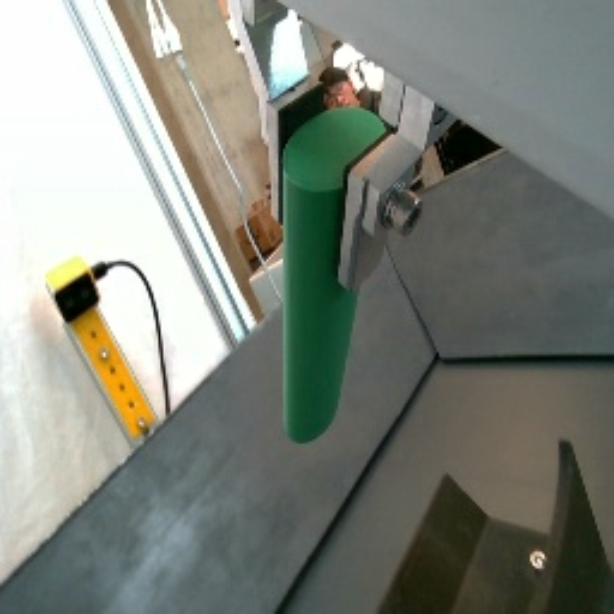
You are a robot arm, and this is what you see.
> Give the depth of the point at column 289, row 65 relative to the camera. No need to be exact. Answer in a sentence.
The distance between the lens and the point at column 289, row 65 is 5 in.
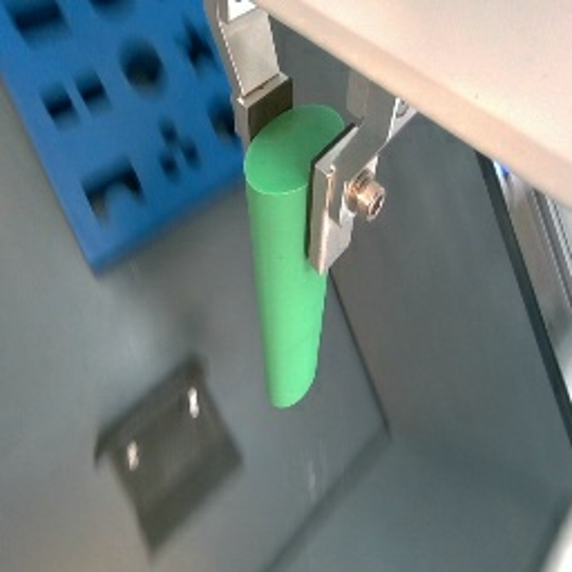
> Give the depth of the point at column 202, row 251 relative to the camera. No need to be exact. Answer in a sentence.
The distance between the lens and the point at column 202, row 251 is 17 in.
